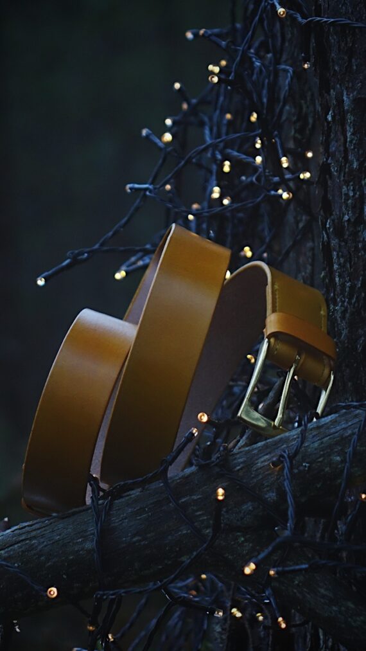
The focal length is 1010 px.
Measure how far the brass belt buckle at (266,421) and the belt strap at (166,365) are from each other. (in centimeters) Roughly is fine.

From the brass belt buckle at (266,421) to the belt strap at (166,365) it is 6 cm.

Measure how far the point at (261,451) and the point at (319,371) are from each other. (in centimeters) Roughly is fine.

From the point at (261,451) to the point at (319,371) it is 7 cm.

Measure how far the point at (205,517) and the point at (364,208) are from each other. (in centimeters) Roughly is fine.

From the point at (205,517) to the point at (364,208) it is 22 cm.

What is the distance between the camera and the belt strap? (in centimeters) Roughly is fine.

The distance between the lens and the belt strap is 57 cm.

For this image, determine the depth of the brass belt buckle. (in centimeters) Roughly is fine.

Measured from the camera, the brass belt buckle is 57 cm away.

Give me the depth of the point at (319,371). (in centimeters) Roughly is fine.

From the viewpoint of this photo, the point at (319,371) is 59 cm away.

